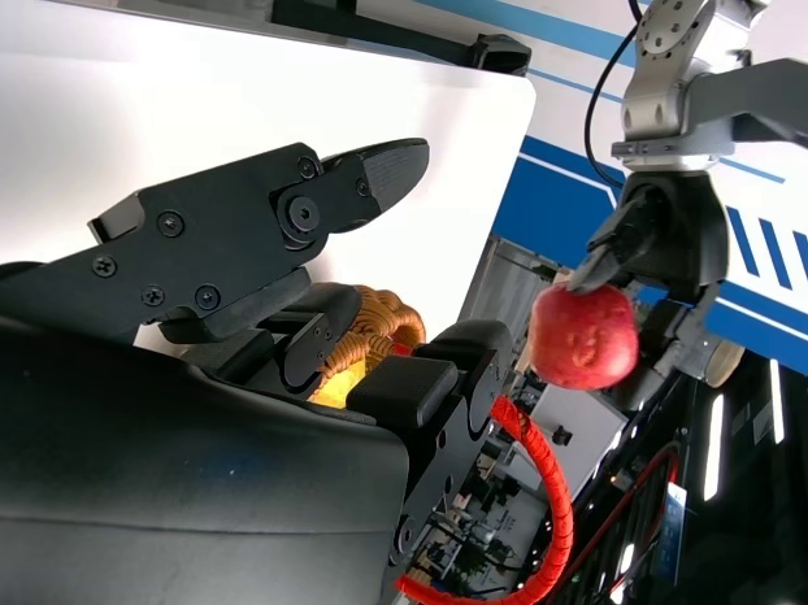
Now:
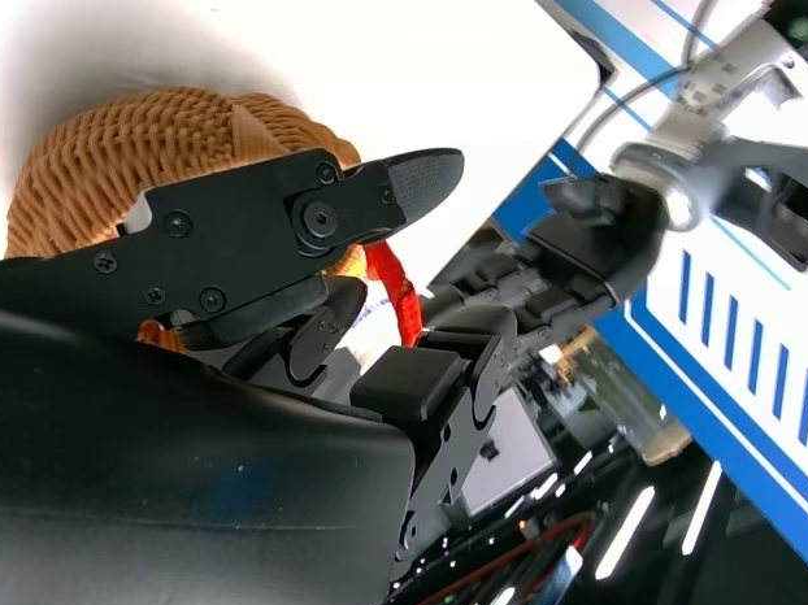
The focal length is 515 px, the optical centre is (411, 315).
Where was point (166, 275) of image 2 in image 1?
on the gripper
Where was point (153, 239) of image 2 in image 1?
on the gripper
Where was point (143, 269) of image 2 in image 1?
on the gripper
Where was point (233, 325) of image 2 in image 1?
on the gripper
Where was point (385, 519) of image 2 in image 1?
on the gripper
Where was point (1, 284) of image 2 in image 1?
on the gripper
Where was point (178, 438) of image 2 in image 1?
on the gripper
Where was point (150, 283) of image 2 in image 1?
on the gripper
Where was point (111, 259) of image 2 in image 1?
on the gripper
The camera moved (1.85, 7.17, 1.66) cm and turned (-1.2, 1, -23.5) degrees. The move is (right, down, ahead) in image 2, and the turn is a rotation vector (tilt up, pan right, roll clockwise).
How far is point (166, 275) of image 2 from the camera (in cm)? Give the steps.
In image 1: it moves with the camera, so can't triangulate
Depth ≈ 7.1 cm
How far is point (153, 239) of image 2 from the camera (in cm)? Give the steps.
In image 1: it moves with the camera, so can't triangulate
Depth ≈ 6.9 cm
